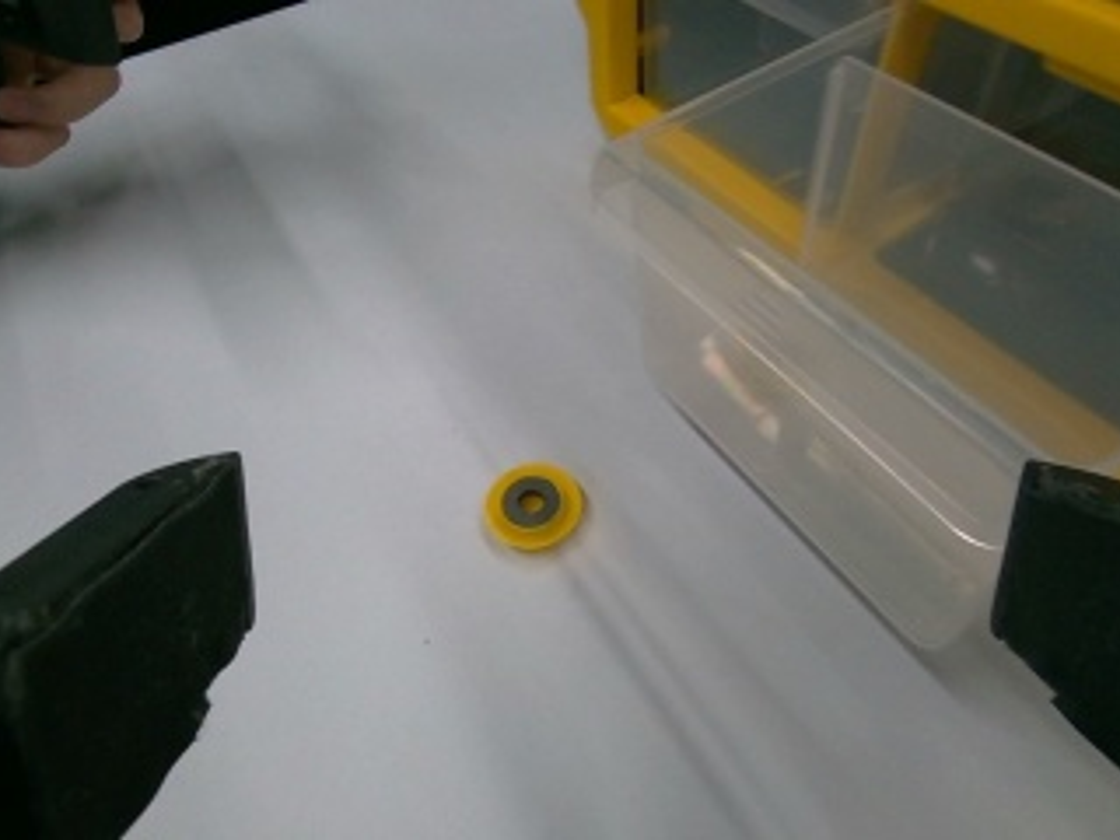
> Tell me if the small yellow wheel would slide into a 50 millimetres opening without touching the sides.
Yes
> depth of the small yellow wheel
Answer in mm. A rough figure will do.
Looks like 235 millimetres.
